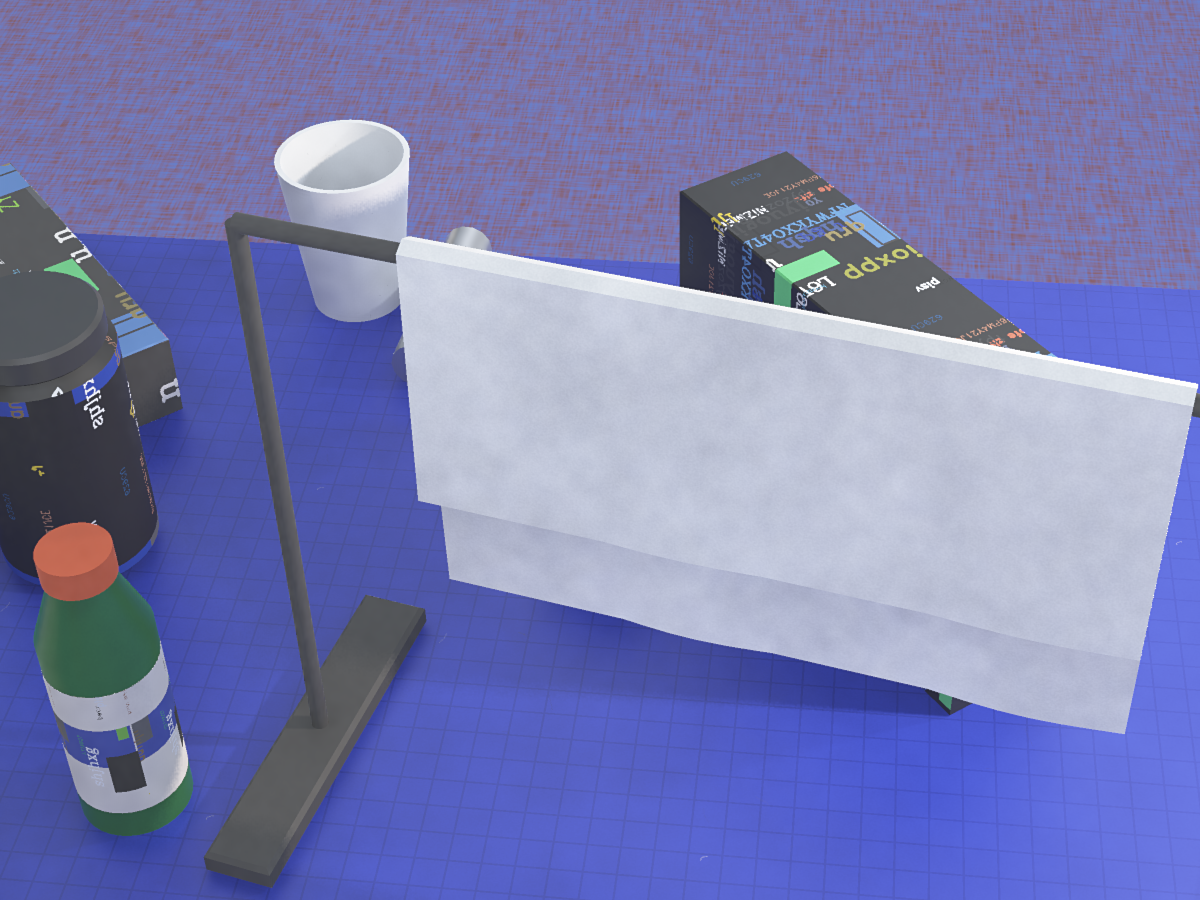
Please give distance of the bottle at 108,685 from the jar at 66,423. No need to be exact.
Best guess: 15 cm.
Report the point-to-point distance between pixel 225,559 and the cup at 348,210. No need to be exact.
Roughly 20 cm.
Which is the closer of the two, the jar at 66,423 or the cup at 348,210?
Should be the jar.
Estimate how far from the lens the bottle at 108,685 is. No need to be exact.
Its depth is about 81 cm.
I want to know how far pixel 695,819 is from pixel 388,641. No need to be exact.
About 17 cm, straight-line.
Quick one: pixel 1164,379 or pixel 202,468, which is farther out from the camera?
It would be pixel 202,468.
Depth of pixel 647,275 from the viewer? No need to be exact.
116 cm.
